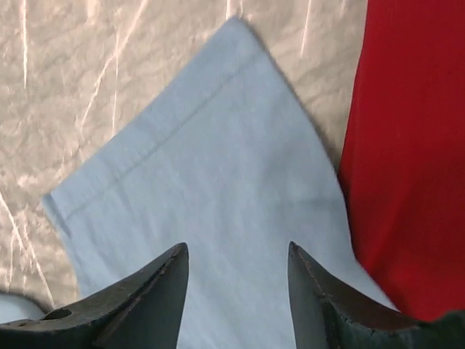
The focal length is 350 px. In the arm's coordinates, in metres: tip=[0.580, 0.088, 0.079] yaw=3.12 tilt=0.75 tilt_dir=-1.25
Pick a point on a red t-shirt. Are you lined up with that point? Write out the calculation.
Red t-shirt: at (432, 167)
Going straight down, the gripper lands at: (271, 223)
Error right in the picture ≈ 0.079 m
Error up in the picture ≈ 0.036 m
Picture right, in the arm's axes = (cos(yaw), sin(yaw)) = (cos(3.12), sin(3.12)) = (-1.000, 0.022)
Picture up, in the arm's axes = (-sin(yaw), cos(yaw)) = (-0.022, -1.000)
Move = error right × picture right + error up × picture up = 0.079 × (-1.000, 0.022) + 0.036 × (-0.022, -1.000) = (-0.080, -0.034) m
Goal = tip + move = (0.580, 0.088) + (-0.080, -0.034) = (0.500, 0.054) m
Length of the move = √((-0.080)² + (-0.034)²) = 0.087 m
Lined up (within 0.02 m)? 0.087 ≥ 0.02, so no
